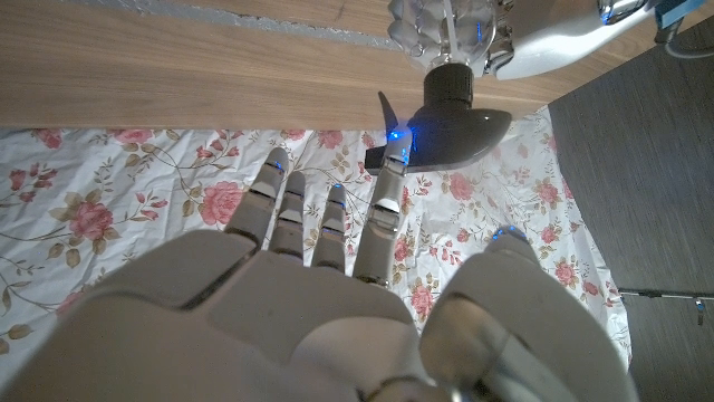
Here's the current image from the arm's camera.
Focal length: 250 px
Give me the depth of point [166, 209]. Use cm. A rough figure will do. Close to 45 cm.
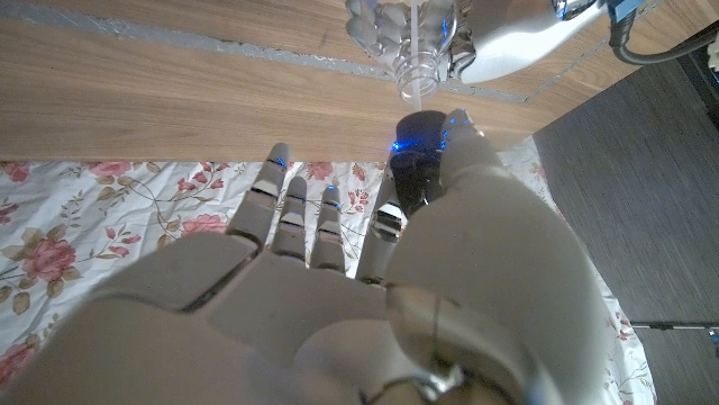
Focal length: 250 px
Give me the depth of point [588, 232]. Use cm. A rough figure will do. Close to 155 cm.
